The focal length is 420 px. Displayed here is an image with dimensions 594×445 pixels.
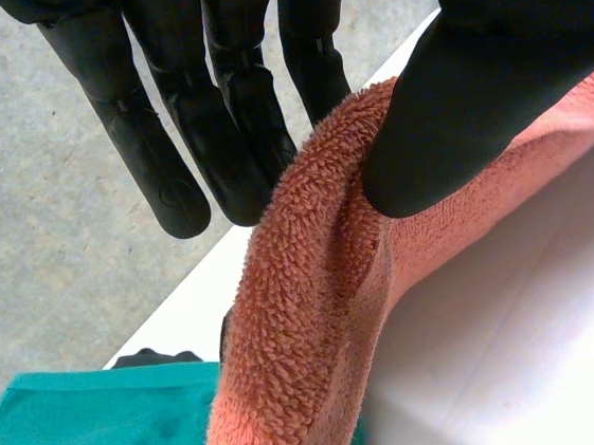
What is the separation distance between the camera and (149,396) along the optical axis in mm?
340

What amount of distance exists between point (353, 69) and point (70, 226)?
61.3 centimetres

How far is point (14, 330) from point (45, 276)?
86 mm

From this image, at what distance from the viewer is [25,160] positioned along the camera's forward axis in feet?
1.920

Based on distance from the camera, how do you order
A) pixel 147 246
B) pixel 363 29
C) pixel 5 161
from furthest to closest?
pixel 363 29 → pixel 147 246 → pixel 5 161

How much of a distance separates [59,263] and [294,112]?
48.2cm

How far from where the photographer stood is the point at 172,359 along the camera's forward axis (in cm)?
38.7

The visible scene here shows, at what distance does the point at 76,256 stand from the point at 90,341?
0.138 m

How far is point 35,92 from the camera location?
58.6 centimetres

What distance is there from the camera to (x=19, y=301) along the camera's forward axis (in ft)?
1.941

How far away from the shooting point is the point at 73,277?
626 millimetres

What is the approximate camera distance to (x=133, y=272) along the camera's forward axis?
67.0 centimetres

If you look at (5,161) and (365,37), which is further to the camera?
(365,37)

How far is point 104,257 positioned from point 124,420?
38.2 centimetres

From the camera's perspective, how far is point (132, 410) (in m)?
0.328

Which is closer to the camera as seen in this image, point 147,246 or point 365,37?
point 147,246

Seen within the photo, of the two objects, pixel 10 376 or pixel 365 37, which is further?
pixel 365 37

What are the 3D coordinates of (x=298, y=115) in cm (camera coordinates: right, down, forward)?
(0.2, -20.7, 80.7)

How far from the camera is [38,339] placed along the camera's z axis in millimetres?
607

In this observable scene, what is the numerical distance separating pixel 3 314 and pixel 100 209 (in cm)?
19.7

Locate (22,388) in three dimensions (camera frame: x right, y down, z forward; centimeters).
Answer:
(-26.0, 15.8, 38.6)

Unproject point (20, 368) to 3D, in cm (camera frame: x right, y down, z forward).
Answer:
(-40.4, 21.4, 59.7)

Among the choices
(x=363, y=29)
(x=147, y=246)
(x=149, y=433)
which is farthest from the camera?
(x=363, y=29)
